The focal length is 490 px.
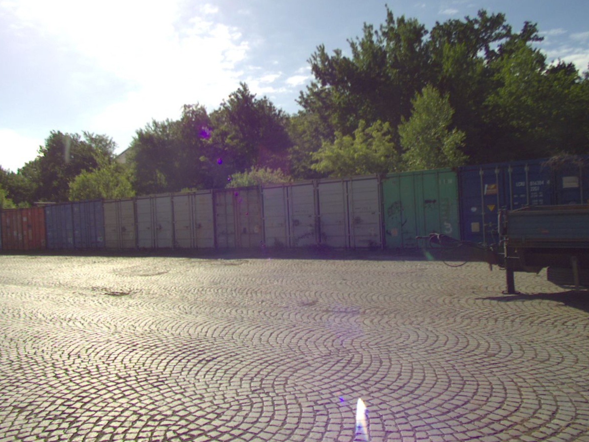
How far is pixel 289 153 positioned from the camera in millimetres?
45380

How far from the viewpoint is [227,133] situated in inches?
1590

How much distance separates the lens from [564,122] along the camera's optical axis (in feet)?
113

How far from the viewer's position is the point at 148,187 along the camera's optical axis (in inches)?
1967

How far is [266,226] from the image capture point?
62.9ft

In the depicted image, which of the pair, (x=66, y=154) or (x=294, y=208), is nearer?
(x=294, y=208)

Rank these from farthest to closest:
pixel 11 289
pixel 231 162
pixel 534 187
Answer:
pixel 231 162 → pixel 534 187 → pixel 11 289

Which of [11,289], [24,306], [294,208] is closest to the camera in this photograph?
[24,306]

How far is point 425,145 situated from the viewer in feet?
76.1

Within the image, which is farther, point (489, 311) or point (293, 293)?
point (293, 293)

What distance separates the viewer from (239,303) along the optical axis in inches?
358

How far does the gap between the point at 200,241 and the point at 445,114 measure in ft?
40.2

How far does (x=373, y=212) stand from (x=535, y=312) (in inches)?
397

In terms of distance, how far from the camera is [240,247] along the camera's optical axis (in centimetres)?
1979

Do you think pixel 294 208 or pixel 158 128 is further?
pixel 158 128

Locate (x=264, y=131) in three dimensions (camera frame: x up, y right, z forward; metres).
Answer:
(7.09, -2.54, 40.29)

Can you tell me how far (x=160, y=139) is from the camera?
50605 millimetres

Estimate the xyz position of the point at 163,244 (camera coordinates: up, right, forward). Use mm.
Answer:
(-1030, -5993, 22066)

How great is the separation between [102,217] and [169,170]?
25977 millimetres

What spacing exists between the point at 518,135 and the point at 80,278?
3015 centimetres

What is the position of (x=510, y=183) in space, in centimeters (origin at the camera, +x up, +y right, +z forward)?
(105, 617, 1485)

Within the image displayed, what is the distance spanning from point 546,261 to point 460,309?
5.47 feet

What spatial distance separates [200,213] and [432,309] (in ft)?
47.9
